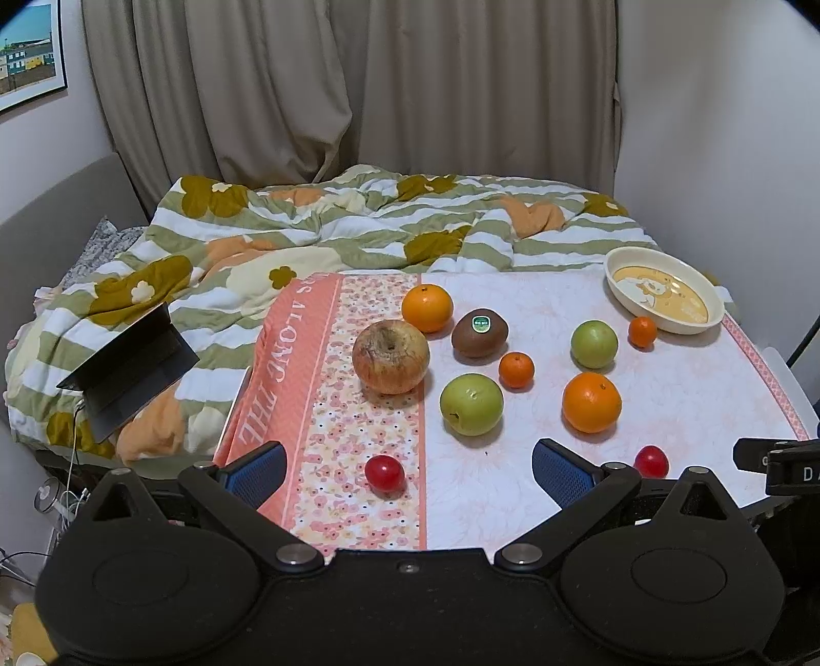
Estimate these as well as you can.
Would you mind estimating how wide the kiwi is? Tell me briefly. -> Side to side, the width of the kiwi is about 0.049 meters.
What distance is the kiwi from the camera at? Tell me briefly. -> The distance between the lens and the kiwi is 0.381 meters.
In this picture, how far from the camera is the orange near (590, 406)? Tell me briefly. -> The estimated depth of the orange near (590, 406) from the camera is 0.304 meters.
